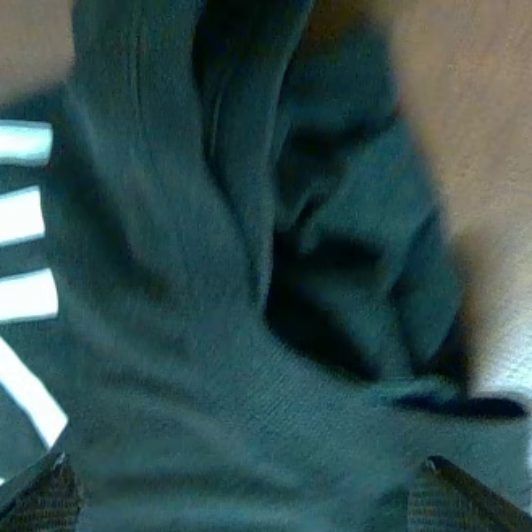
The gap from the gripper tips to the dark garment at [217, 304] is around 10.4 centimeters.
